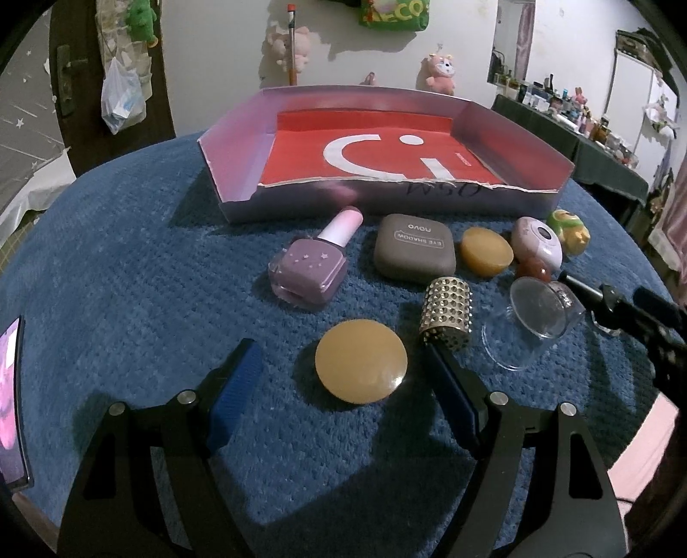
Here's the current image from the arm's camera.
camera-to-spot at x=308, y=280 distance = 0.13 m
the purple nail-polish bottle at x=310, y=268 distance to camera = 0.13 m
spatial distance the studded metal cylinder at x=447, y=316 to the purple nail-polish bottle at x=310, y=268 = 0.07 m
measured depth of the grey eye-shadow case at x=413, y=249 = 0.15 m
